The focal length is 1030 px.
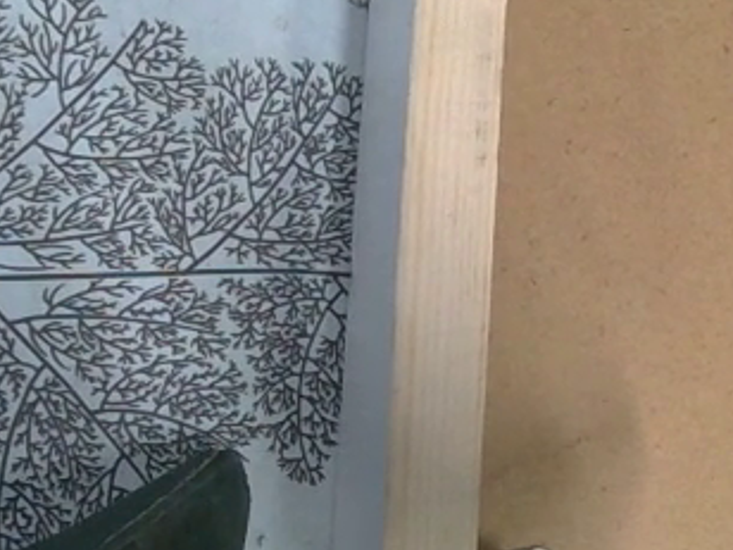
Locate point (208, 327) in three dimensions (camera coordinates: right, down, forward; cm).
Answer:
(-2.3, 0.8, 15.9)

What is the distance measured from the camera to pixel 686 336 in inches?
7.42

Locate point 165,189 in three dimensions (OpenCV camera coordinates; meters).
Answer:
(-0.029, -0.012, 0.159)

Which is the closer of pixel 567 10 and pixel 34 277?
pixel 34 277

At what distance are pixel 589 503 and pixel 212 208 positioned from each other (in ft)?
0.269

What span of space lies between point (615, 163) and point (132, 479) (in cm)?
10.0

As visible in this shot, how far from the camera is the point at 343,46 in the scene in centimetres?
17.1

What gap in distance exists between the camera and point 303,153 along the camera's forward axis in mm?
167

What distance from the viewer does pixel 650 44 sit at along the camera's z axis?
7.53 inches

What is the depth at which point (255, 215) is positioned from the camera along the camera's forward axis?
16.3cm

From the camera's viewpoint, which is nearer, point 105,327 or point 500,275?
point 105,327

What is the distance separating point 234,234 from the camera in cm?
16.2

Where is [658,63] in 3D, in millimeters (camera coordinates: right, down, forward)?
(56, -40, 191)

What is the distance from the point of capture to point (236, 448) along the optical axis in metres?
0.158

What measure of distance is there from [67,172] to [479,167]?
61mm

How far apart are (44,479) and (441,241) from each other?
0.220 ft

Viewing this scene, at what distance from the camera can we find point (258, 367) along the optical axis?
0.527 ft

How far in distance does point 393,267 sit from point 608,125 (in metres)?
0.055

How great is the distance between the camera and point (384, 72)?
169mm

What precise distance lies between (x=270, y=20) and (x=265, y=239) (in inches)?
1.37
